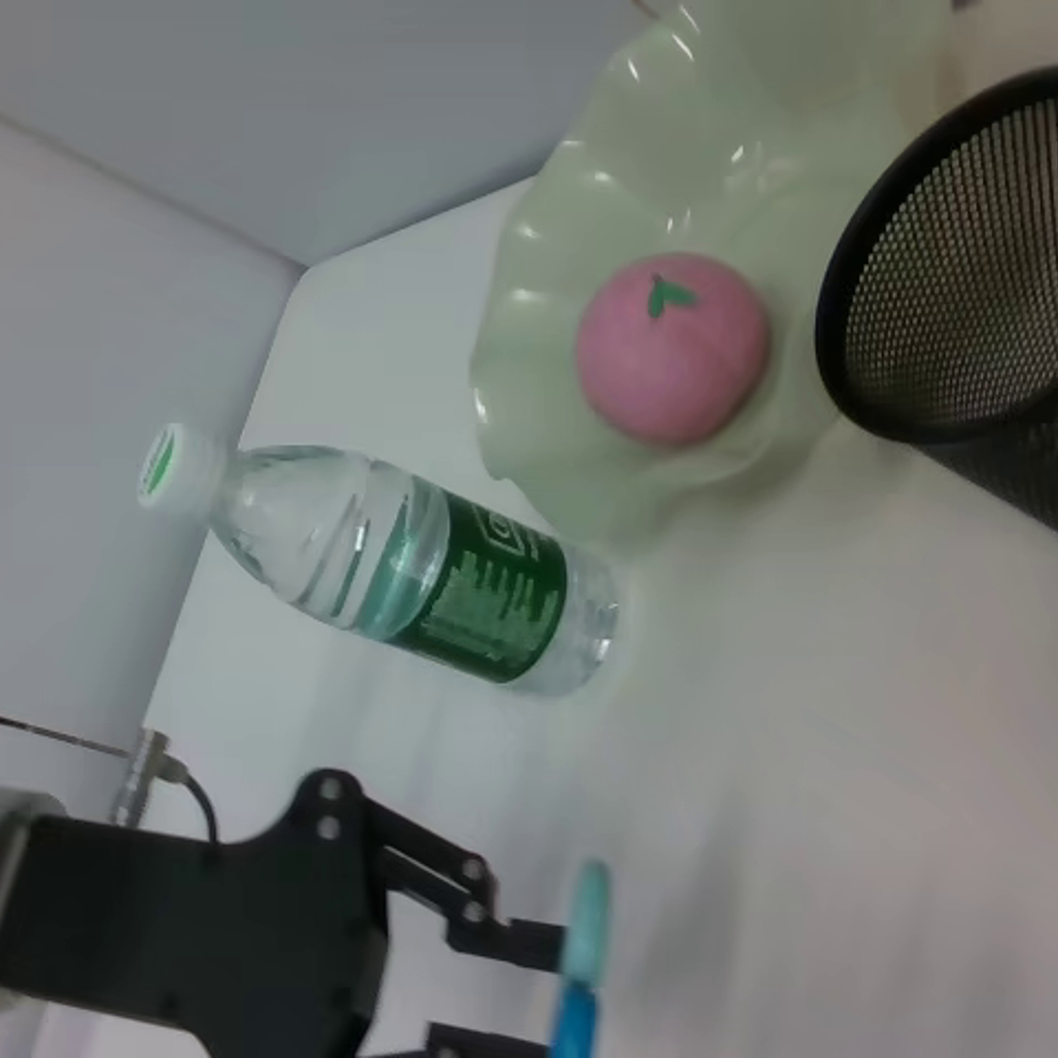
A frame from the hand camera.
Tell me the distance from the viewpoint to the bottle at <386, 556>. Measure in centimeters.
44.2 centimeters
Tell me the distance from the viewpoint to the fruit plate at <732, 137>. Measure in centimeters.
51.2 centimeters
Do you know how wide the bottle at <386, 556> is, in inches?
2.2 inches
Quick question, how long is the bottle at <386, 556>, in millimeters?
180 millimeters
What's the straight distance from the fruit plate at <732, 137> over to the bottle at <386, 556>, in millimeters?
217 millimeters
